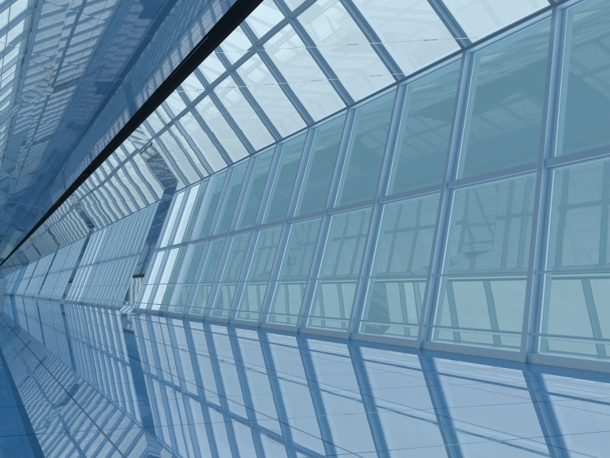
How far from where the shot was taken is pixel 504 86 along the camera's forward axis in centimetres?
4914

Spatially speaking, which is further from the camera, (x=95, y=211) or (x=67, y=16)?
(x=95, y=211)

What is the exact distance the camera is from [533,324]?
27.1ft

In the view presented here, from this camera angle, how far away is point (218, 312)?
35154 millimetres

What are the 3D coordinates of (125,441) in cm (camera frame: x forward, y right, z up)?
(373, -90, -102)

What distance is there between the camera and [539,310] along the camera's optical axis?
828 cm

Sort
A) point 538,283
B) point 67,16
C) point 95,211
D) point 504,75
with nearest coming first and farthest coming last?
1. point 67,16
2. point 538,283
3. point 95,211
4. point 504,75

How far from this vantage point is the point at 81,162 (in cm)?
1615

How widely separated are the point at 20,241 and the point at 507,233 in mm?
31287

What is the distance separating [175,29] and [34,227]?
2942 cm

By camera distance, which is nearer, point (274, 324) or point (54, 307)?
point (274, 324)

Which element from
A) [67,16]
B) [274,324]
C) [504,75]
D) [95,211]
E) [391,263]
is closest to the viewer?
[67,16]

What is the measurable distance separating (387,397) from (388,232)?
35.1 m

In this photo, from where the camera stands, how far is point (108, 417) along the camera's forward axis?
4377mm

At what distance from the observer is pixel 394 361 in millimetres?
8109

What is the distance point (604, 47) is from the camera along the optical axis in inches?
2061

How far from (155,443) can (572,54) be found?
5453 centimetres

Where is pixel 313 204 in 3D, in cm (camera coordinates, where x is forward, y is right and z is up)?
(3769, 47, 138)

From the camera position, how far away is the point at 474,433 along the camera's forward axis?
4.10m

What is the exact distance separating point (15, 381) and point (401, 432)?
3.42 m

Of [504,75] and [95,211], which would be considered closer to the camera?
[95,211]

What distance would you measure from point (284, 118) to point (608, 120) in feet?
146

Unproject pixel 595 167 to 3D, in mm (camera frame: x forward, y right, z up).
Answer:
(50883, 21204, 4554)
